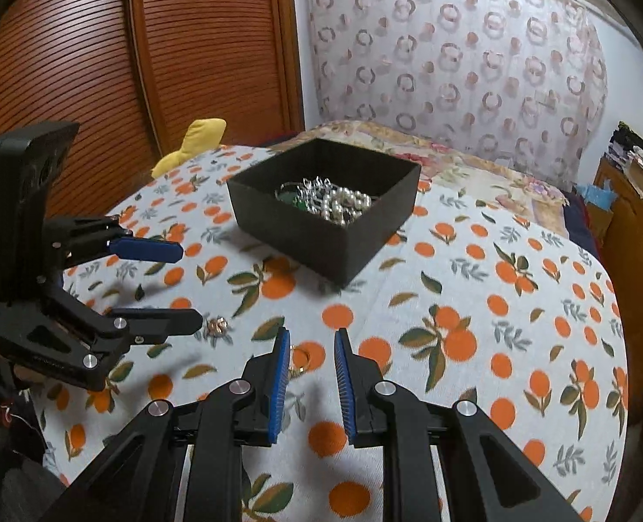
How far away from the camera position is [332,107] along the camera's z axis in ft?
6.651

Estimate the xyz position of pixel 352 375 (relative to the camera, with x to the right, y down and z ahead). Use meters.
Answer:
(0.011, 0.040, 0.087)

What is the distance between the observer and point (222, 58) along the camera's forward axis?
2.538 ft

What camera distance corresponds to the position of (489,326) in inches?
6.49

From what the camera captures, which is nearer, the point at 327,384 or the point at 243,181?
the point at 327,384

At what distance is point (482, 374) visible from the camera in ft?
0.460

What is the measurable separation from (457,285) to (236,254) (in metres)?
0.192

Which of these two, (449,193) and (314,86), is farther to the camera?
(314,86)

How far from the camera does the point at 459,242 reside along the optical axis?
233 millimetres

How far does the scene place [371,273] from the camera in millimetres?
209

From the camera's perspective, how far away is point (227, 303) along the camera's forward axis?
193 millimetres

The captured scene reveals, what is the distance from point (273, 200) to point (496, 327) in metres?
0.192

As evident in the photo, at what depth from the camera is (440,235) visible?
9.48 inches

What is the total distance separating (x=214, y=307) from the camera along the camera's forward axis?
0.190 metres

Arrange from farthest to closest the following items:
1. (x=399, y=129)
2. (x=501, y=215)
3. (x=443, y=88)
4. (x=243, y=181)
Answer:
(x=399, y=129) > (x=443, y=88) > (x=501, y=215) > (x=243, y=181)

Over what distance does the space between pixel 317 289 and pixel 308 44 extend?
236.3 cm

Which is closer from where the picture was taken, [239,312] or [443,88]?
[239,312]

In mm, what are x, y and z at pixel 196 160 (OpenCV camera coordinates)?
(-227, -185, 426)

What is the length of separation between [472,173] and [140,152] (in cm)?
130.6

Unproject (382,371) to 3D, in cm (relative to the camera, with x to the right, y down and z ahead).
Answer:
(3.7, 6.7, 15.0)

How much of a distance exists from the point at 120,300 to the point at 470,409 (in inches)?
10.60

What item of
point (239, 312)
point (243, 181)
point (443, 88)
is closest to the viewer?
point (239, 312)

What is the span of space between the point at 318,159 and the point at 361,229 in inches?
6.10
